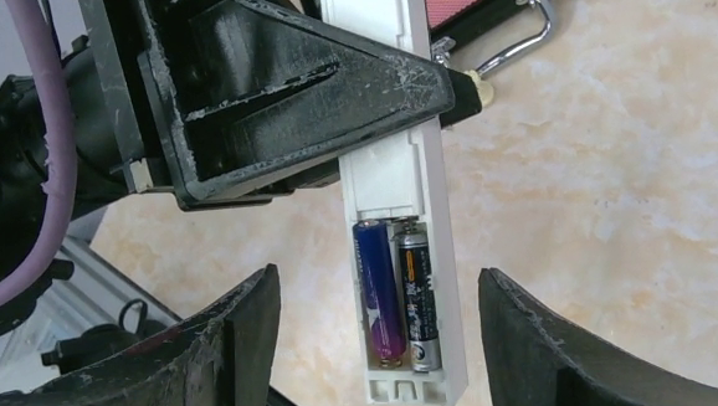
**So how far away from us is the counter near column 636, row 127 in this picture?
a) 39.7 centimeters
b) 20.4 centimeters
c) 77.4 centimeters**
a)

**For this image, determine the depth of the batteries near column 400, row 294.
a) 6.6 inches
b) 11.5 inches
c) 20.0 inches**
a)

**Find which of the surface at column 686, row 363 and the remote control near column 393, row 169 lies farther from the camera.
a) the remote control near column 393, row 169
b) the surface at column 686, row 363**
b)

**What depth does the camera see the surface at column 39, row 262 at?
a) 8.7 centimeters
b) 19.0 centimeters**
b)

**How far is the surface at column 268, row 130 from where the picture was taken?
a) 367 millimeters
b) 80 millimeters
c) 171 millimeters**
c)

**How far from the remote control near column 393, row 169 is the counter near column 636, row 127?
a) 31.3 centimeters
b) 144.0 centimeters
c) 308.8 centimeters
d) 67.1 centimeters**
a)

